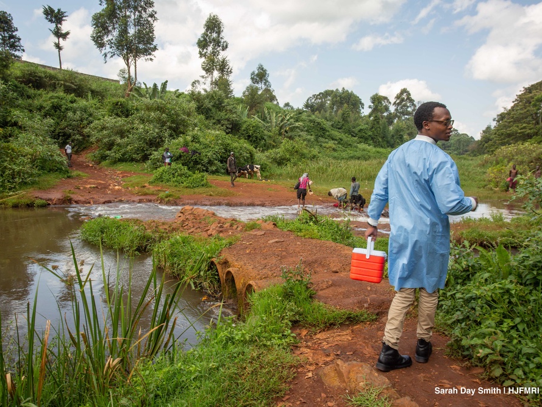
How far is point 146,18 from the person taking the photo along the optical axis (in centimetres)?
3357

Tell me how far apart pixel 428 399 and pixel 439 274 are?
77 cm

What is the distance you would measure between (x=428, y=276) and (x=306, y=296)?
1.53 metres

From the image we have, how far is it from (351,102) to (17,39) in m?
47.1

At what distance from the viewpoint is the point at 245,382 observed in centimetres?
258

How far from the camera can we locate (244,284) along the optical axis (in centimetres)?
492

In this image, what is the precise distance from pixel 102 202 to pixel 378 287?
12.0m

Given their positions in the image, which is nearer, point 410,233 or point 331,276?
point 410,233

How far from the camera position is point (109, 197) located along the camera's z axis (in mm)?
14548

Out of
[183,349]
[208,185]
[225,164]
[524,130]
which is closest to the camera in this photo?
[183,349]

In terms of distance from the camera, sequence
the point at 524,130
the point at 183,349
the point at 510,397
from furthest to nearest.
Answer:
the point at 524,130 > the point at 183,349 > the point at 510,397

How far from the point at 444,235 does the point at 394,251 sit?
338 mm

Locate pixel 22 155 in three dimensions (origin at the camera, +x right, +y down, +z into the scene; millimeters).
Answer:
(-9661, -1852, 15049)

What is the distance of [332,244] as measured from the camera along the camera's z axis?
622 centimetres

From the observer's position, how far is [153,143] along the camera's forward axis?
22014 millimetres

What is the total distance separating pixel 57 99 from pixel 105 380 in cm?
2792

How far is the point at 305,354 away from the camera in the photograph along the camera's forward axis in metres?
2.96

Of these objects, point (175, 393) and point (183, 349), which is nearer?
point (175, 393)

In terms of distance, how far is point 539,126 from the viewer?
3338 cm

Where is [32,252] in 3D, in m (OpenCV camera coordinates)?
(-4.92, 1.02, 7.98)

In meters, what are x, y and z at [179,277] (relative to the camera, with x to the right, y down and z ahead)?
(-1.55, 1.25, 6.53)

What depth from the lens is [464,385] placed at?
2.45 m
